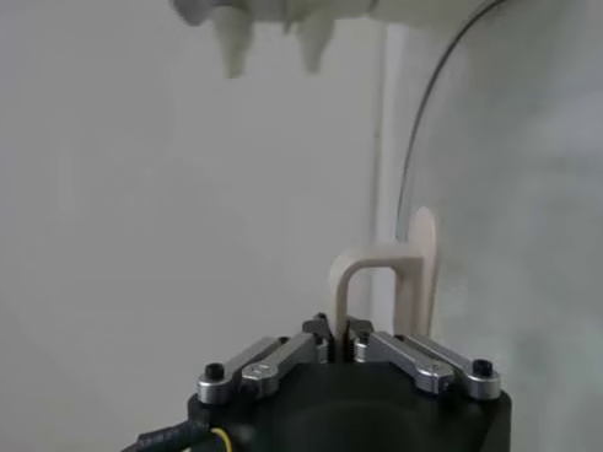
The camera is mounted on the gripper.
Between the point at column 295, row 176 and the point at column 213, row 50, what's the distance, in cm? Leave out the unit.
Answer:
21.3
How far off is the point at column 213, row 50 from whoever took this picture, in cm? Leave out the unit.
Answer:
57.9
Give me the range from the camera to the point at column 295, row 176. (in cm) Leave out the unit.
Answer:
62.2
